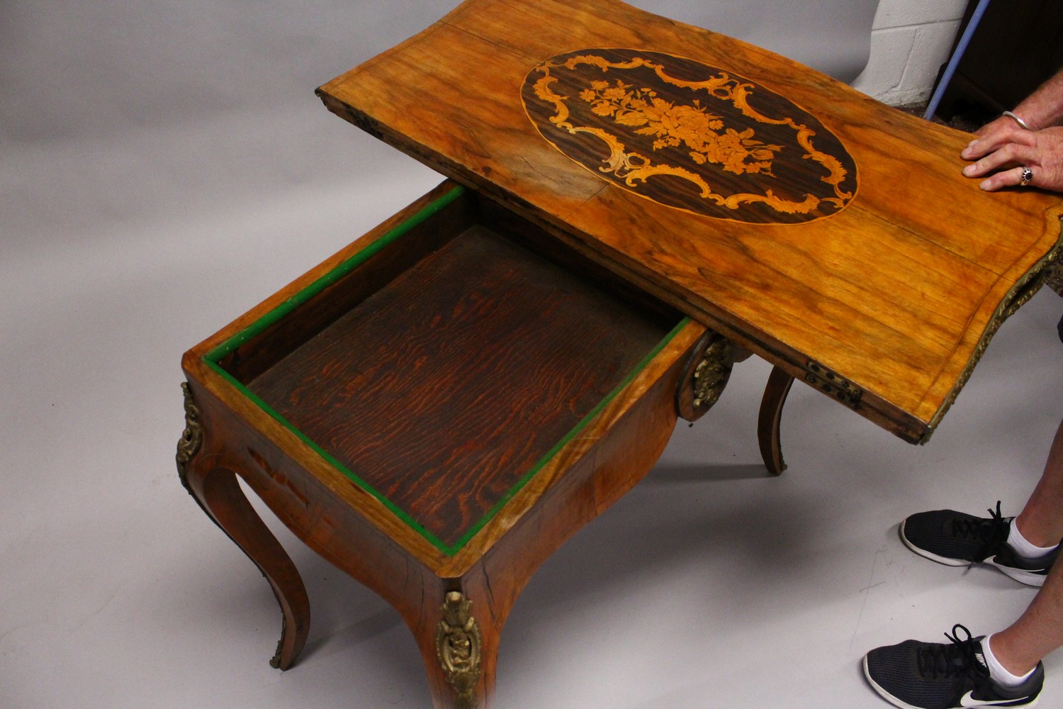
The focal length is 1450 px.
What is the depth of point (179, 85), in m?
2.725
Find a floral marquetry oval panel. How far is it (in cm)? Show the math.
Pixel: (691, 135)
Endpoints: (525, 81), (854, 189)
Size in pixels = √((854 − 525)² + (189 − 81)²) = 346 px
Actual size ≈ 49.8 cm
Distance from the camera = focal length × actual size ÷ size in pixels = 1450 × 49.8 ÷ 346 = 208.7 cm
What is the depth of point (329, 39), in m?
2.795
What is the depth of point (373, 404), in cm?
192.4
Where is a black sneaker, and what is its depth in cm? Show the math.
Pixel: (971, 543)
Endpoints: (901, 522), (1050, 566)
Size in pixels = √((1050 − 901)² + (566 − 522)²) = 155 px
Actual size ≈ 25.1 cm
Distance from the camera = focal length × actual size ÷ size in pixels = 1450 × 25.1 ÷ 155 = 234.8 cm
